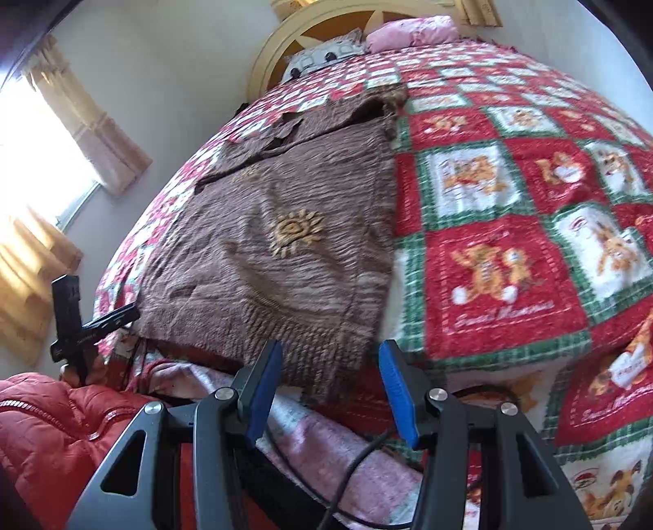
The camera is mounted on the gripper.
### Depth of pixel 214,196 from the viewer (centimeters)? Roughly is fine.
37 cm.

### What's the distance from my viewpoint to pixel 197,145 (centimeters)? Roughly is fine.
171 cm.

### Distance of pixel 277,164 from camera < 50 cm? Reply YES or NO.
YES.

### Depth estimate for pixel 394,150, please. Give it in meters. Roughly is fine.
0.22 m.

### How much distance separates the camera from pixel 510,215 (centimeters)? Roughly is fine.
14 cm.

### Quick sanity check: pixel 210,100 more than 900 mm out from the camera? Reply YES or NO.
YES.

